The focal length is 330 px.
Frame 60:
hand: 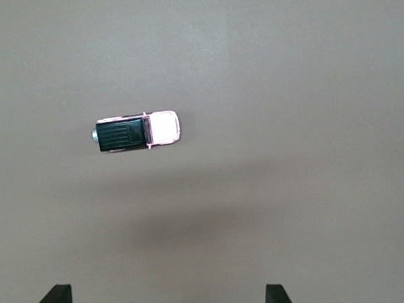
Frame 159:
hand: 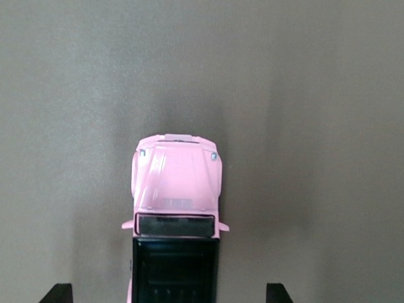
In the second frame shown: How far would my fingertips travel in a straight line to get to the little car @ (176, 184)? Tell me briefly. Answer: roughly 5.3 cm
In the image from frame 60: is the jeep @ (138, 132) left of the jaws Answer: yes
